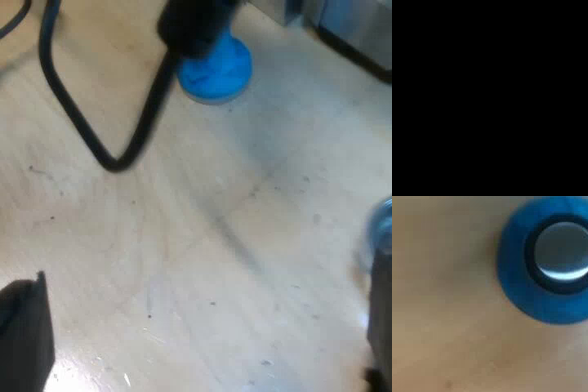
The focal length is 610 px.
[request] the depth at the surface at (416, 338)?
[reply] 25.1cm
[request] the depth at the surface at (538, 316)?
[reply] 24.2cm
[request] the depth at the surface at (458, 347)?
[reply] 24.9cm
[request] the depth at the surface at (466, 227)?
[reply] 24.7cm
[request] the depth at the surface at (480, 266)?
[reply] 24.7cm
